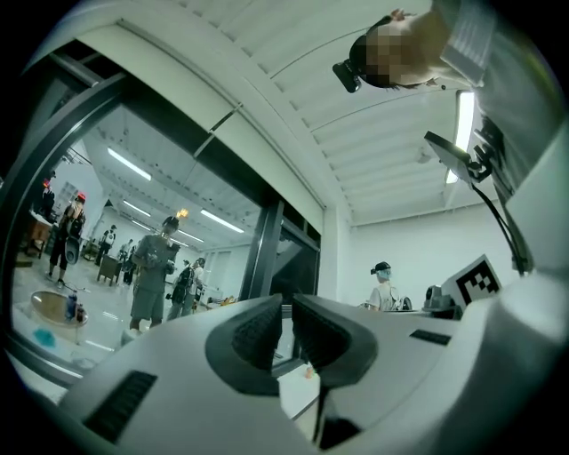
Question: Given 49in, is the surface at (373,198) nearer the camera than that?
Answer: Nope

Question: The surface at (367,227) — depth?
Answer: Around 2395mm.

